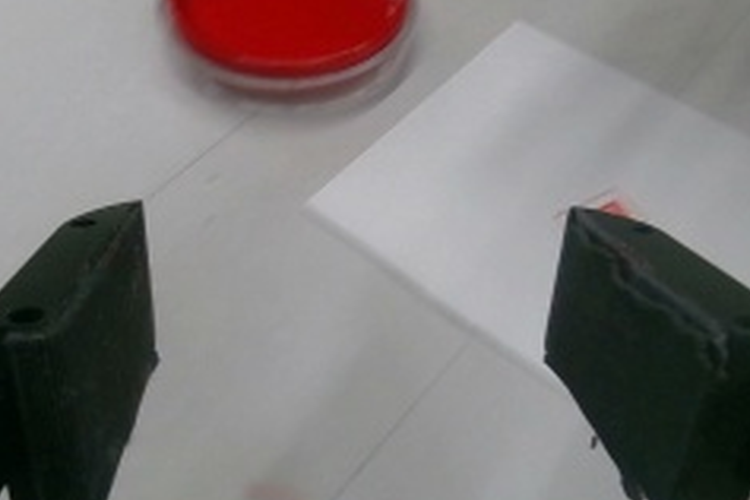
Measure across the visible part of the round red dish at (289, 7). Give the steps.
True size ~ 7.1 cm
Edges: (172, 9), (406, 9)
Size in the image = 406 - 172 = 234 px
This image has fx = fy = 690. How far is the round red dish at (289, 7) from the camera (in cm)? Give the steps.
Distance = focal length * true size / size in the image = 690 * 7.1 / 234 = 20.9 cm
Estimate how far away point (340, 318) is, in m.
0.170
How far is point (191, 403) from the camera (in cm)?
15.9
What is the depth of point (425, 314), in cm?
17.0
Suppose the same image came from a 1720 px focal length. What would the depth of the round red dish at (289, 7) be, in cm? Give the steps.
Distance = focal length * true size / size in the image = 1720 * 7.1 / 234 = 52.2 cm
